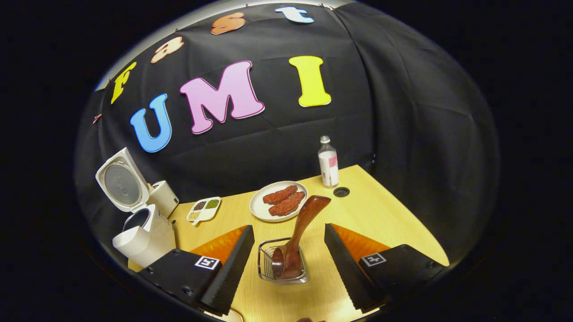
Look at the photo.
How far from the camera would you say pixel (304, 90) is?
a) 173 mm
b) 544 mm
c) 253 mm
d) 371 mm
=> b)
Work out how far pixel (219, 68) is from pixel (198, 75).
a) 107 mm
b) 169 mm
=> a)
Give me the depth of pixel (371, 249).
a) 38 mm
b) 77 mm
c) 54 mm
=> b)
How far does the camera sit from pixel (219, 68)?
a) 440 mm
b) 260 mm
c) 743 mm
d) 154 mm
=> a)
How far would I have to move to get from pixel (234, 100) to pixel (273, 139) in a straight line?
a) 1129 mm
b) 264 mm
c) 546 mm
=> b)
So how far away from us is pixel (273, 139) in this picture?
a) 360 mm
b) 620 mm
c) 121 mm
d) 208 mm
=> b)
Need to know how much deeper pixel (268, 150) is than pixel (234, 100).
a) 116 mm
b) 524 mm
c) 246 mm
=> a)
